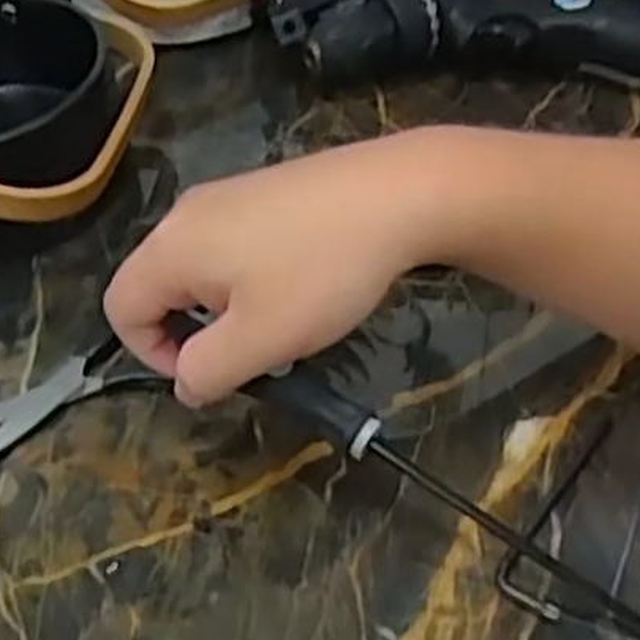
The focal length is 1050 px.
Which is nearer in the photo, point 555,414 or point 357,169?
point 357,169

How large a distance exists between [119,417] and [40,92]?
0.25 meters

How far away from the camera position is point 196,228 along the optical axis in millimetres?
362

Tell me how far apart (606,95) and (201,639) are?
0.39 meters

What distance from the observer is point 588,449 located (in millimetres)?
424

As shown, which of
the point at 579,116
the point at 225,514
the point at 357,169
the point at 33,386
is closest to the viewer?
the point at 357,169

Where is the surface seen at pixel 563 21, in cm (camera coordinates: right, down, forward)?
(13.4, -16.4, 59.2)

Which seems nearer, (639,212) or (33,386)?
(639,212)

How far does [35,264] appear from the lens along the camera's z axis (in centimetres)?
53.1

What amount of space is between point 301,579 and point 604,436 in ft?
0.45

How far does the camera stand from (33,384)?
1.531 ft

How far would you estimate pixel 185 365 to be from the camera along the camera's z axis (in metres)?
0.37

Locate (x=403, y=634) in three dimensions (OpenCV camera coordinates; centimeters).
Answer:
(3.0, 11.3, 37.0)

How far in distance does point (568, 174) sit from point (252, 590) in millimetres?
190

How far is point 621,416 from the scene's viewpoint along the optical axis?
17.24 inches

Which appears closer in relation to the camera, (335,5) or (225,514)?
(225,514)

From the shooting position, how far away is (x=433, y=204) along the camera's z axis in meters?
0.36

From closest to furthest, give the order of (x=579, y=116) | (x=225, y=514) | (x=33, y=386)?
(x=225, y=514)
(x=33, y=386)
(x=579, y=116)

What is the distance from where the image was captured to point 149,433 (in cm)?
44.2

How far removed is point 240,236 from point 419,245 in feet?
0.20

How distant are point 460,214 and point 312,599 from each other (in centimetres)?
15.0

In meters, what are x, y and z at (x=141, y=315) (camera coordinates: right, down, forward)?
(-0.068, -0.002, 0.395)

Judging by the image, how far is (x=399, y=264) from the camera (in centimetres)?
36.4
